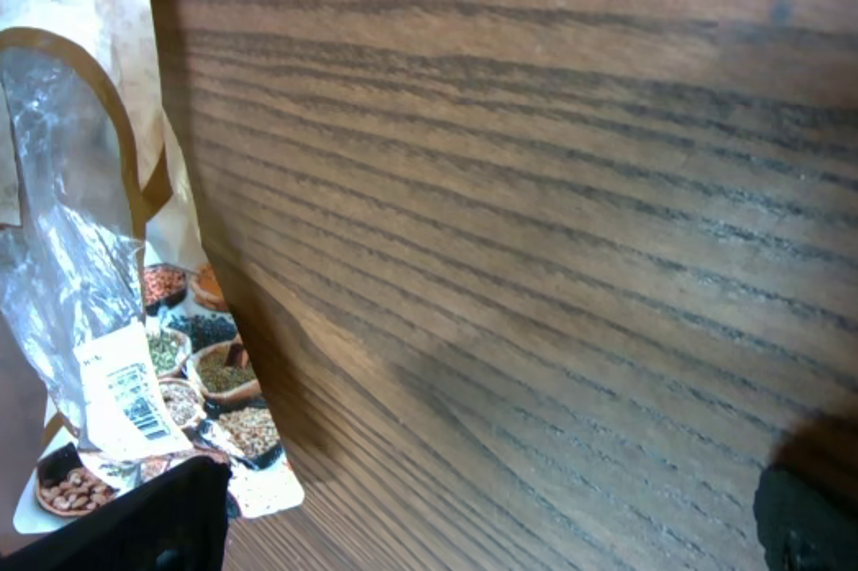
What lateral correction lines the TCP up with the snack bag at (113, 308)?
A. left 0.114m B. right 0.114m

A. left 0.114m

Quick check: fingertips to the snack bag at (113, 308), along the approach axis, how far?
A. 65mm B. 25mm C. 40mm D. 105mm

A. 65mm

